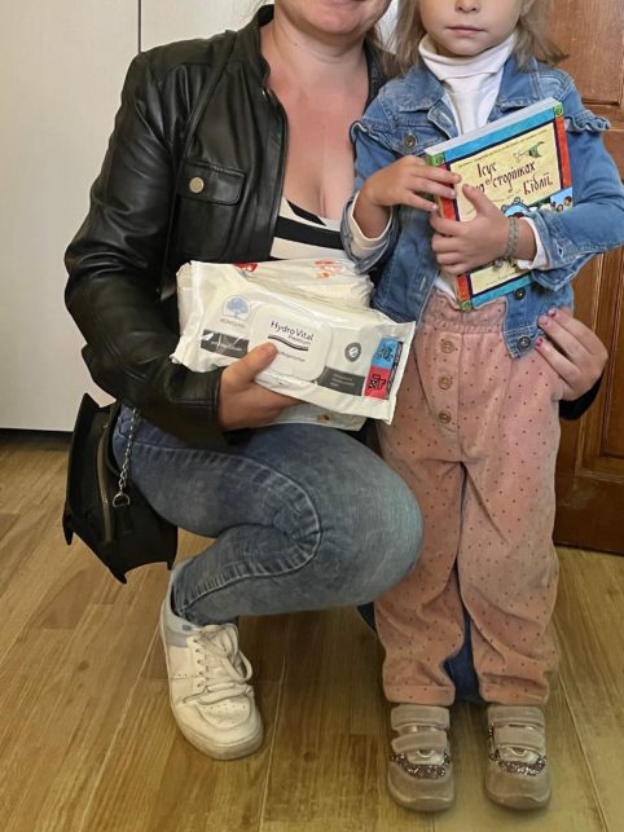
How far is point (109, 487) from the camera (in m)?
1.192
